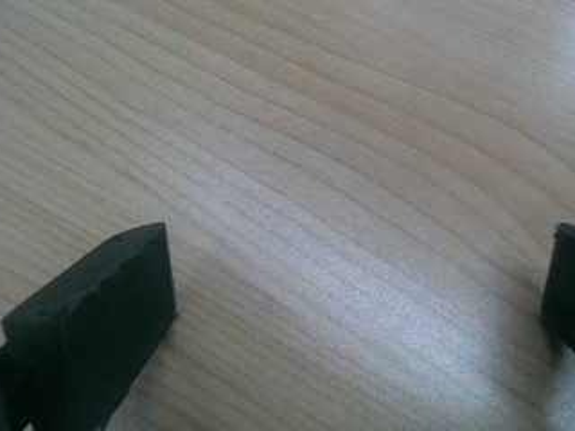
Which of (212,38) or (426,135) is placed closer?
(426,135)

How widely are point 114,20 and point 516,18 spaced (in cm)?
15.1

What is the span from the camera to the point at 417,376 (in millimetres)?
88

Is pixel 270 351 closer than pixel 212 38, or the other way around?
pixel 270 351

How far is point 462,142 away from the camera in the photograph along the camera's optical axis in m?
0.115

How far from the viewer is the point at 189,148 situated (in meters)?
0.122

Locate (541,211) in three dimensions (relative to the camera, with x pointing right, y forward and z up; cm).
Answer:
(7.1, 10.3, 0.1)

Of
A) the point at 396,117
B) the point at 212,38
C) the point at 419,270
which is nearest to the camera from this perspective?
the point at 419,270

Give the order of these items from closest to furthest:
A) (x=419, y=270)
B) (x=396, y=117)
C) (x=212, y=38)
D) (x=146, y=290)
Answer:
1. (x=146, y=290)
2. (x=419, y=270)
3. (x=396, y=117)
4. (x=212, y=38)

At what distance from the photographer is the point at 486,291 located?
0.094 meters

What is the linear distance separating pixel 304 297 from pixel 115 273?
4.6 cm

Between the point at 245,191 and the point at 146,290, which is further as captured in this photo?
the point at 245,191

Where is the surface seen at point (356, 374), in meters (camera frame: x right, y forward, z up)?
(0.016, 0.089, -0.037)

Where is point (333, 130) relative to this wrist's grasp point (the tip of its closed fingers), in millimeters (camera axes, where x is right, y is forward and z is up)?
(-5, 10, 33)

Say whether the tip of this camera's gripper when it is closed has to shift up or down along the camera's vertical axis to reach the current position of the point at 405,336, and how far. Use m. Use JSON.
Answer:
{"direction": "down", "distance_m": 0.023}

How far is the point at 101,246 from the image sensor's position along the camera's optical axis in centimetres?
7.5

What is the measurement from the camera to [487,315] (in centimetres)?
9.2

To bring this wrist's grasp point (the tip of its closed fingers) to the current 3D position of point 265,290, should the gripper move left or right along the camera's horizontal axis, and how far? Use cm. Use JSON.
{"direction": "left", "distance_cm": 2.5}

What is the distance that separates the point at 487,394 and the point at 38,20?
0.632ft

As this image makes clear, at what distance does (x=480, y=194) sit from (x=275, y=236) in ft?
0.194

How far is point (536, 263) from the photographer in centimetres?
9.6

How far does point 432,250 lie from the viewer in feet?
0.330

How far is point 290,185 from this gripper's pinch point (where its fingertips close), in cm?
2.4

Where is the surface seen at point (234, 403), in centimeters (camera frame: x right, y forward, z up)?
(-1.2, 8.9, -4.2)

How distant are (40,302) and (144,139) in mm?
75

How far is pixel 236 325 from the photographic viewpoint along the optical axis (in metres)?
0.097

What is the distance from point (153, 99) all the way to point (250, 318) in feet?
0.263
